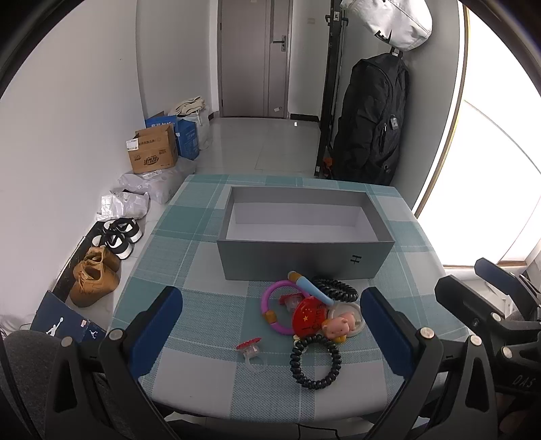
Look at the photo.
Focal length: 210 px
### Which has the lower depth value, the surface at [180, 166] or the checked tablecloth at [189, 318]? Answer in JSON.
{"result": "checked tablecloth at [189, 318]"}

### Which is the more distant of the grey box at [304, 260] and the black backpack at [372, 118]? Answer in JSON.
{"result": "black backpack"}

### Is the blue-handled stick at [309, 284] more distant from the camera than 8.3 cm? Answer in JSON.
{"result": true}

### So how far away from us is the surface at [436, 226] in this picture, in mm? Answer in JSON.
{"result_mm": 467}

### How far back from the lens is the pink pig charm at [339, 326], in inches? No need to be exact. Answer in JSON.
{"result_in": 6}

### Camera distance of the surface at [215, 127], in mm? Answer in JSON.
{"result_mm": 1976}

